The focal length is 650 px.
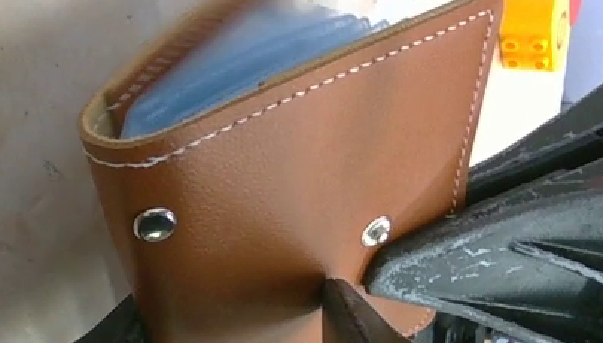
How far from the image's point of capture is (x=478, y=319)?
0.170m

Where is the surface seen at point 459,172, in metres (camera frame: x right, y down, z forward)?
(0.037, 0.000, 0.155)

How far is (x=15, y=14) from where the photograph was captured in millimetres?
119

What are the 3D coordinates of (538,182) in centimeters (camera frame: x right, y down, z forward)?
(5.6, 0.3, 15.8)

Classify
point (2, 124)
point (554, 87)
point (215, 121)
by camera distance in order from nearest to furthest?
point (215, 121), point (2, 124), point (554, 87)

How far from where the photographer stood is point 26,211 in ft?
0.418

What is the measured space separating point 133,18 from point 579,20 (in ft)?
2.032

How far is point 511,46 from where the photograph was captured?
1.360 ft

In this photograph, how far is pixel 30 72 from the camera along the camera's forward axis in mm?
124

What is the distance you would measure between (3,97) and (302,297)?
0.075 metres

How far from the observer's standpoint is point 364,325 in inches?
4.46

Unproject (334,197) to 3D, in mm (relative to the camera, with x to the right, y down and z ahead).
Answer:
(6, 5, 130)

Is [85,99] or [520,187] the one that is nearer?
[85,99]

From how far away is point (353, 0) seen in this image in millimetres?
239

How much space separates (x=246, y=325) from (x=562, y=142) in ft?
0.295

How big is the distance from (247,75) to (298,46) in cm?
1.4

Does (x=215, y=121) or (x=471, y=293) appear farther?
(x=471, y=293)

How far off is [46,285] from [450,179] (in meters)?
0.096

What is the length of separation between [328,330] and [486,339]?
382 millimetres

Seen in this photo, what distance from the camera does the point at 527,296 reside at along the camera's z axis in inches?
6.80

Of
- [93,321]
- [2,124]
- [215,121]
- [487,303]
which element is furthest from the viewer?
[487,303]

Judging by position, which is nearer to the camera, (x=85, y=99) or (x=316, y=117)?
(x=316, y=117)

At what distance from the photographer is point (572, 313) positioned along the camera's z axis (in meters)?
0.179
